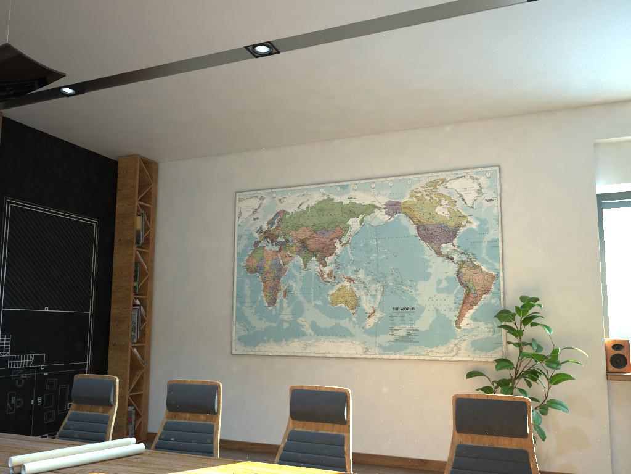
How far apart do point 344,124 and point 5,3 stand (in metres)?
3.39

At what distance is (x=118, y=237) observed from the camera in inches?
280

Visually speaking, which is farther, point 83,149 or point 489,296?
point 83,149

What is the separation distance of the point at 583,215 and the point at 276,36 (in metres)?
3.45

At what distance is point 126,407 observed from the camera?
6.78m

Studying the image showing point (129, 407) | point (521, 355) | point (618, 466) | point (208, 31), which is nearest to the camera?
point (208, 31)

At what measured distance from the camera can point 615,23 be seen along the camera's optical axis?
4036 millimetres

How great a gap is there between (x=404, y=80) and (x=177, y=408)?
136 inches

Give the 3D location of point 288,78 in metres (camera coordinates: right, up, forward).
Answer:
(-0.25, 1.67, 4.96)

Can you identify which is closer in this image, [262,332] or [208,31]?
[208,31]

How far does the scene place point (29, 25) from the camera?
13.5 feet

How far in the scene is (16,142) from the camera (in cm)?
605

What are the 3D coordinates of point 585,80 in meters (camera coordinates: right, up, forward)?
(2.46, 1.65, 4.97)

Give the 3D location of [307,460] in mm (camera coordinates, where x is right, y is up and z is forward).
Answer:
(-44, -1127, 3114)

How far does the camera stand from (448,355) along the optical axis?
5.77 m

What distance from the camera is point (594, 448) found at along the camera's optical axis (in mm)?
5174

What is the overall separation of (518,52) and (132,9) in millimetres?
3030

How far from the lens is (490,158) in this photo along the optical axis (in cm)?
585

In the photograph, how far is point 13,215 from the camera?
5.99 metres

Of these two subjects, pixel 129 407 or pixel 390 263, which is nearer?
pixel 390 263

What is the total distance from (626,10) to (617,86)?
4.50 feet

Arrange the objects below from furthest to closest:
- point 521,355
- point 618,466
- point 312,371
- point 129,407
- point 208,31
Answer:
point 129,407 → point 312,371 → point 618,466 → point 521,355 → point 208,31

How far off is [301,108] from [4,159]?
3269mm
